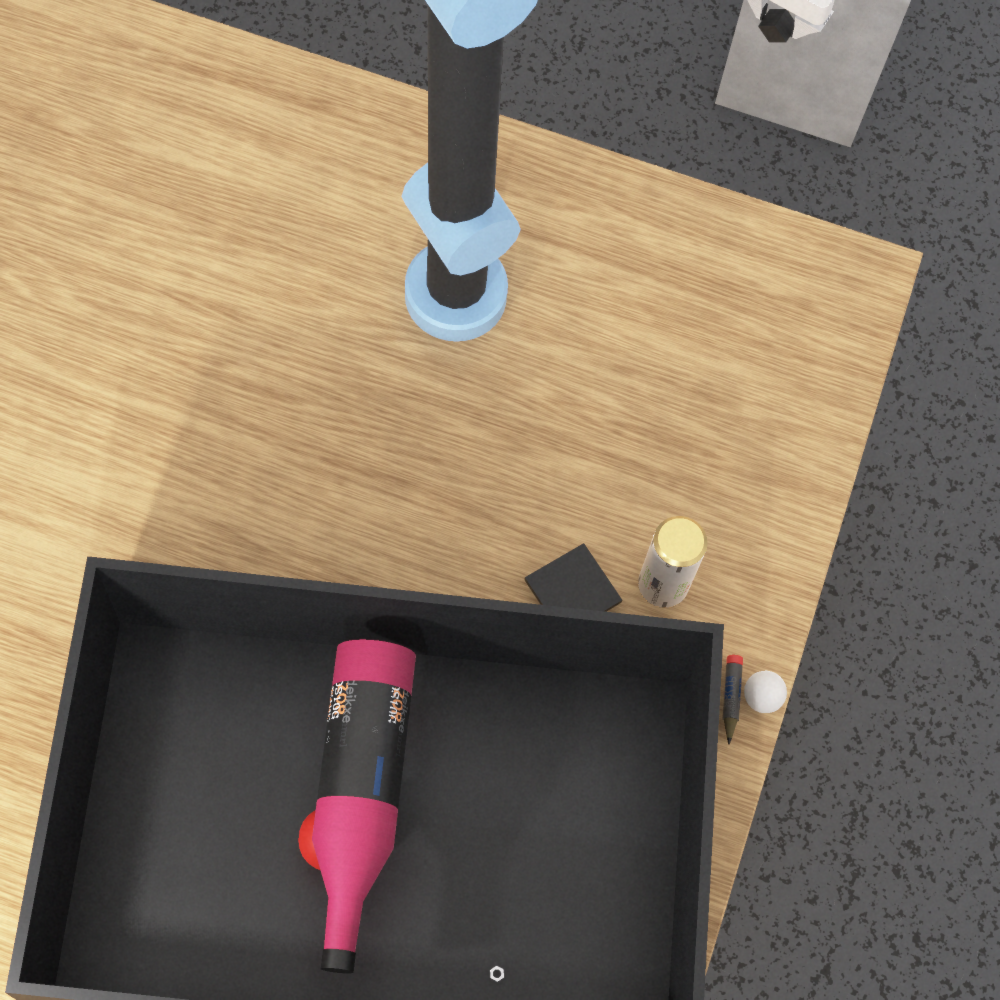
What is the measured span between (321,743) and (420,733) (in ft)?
0.325

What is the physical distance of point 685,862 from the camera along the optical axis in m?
1.790

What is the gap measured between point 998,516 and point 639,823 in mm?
1085

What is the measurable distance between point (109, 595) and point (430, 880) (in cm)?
41.8

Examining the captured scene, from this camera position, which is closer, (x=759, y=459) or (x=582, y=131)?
(x=759, y=459)

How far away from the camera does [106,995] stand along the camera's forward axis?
1.620 meters

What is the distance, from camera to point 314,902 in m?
1.823

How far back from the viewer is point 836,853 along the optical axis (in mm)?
2539

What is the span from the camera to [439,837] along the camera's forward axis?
1.852 meters

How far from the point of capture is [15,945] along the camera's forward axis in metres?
1.631

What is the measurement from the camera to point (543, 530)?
198.1 centimetres

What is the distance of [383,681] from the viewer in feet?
5.793

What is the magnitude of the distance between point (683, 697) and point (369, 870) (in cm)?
39.0

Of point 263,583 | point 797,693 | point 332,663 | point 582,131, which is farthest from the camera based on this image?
point 582,131

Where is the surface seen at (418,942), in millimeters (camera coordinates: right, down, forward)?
(-78, 425, 1814)

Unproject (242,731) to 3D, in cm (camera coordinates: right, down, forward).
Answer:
(-25.7, 23.1, 188.2)

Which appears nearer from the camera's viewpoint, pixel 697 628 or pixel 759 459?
pixel 697 628

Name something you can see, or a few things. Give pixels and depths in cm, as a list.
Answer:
- bottle (360, 783): 172.8 cm
- marker (732, 694): 190.8 cm
